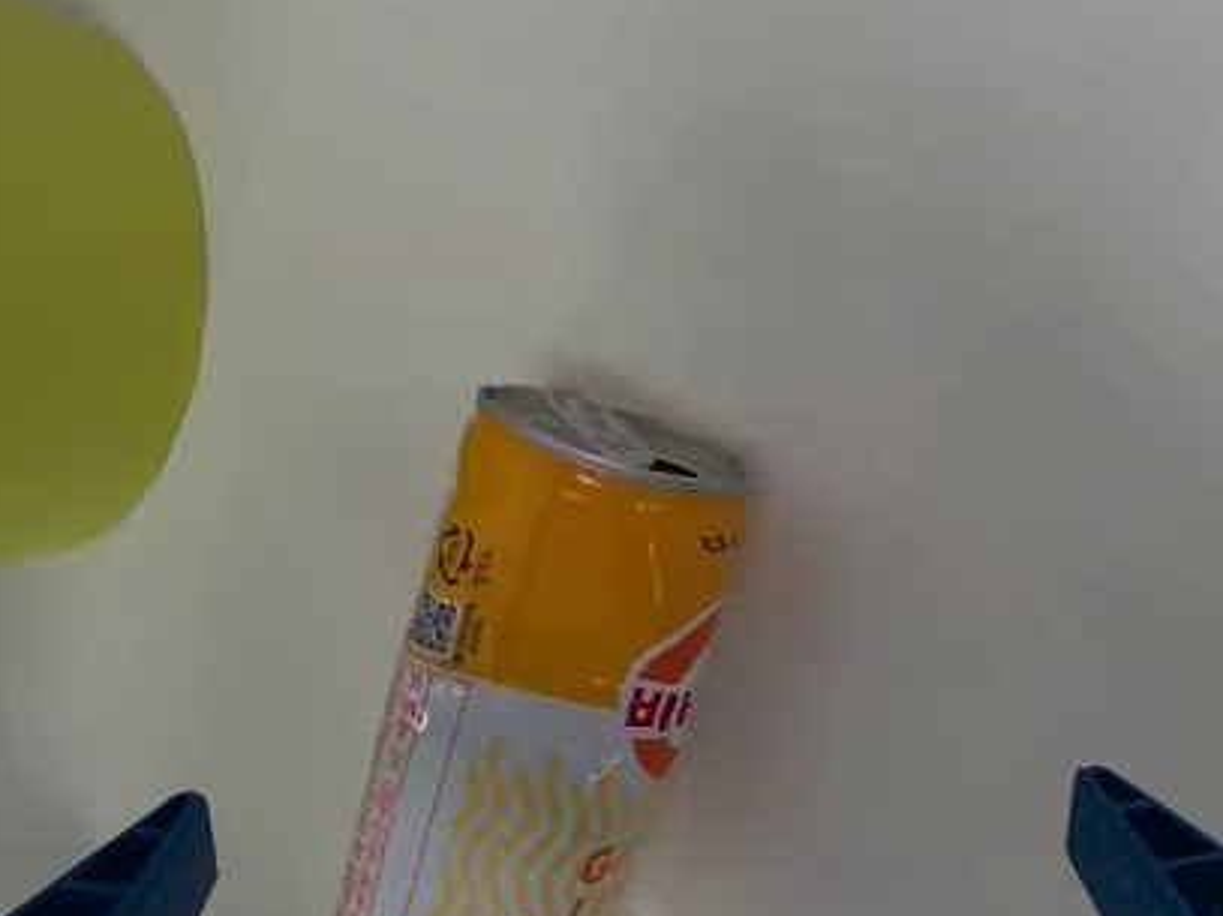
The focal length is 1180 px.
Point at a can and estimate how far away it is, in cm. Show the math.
Pixel: (530, 770)
Edge pixels: (383, 717), (659, 799)
Size in the image = sqrt((659 - 383)^2 + (799 - 717)^2) = 288 px
Actual size: about 5.2 cm
Distance from the camera = focal length * actual size / size in the image = 1180 * 5.2 / 288 = 21.3 cm
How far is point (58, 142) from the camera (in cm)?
27.8
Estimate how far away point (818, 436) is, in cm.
22.0
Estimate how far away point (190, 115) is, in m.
0.31
